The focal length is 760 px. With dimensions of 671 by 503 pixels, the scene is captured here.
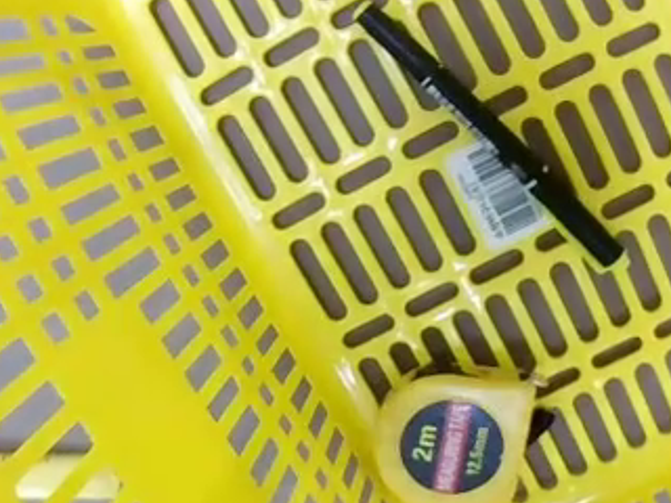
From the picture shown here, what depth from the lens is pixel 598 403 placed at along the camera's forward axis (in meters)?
0.288

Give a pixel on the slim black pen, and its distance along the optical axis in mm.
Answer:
(495,143), 258 mm

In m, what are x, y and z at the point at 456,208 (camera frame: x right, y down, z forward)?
(0.044, -0.016, 0.278)

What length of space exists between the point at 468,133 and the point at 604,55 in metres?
0.058

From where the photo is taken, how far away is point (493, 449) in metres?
0.272

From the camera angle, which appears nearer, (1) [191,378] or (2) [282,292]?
(1) [191,378]

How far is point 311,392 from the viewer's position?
283mm

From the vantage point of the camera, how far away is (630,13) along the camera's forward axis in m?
0.254

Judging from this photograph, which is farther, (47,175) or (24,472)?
(47,175)

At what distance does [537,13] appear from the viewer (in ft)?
0.847

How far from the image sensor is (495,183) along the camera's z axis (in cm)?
27.2

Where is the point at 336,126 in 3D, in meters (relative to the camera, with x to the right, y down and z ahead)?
(0.000, -0.045, 0.275)

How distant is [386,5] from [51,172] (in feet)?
0.435

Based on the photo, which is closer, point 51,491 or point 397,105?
point 51,491

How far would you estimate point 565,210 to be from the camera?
0.261 meters

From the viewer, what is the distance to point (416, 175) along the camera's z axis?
0.275 metres

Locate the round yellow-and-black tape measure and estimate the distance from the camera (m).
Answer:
(451, 445), 0.274 m

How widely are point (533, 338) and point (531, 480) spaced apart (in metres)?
0.064

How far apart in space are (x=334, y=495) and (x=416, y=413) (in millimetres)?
43
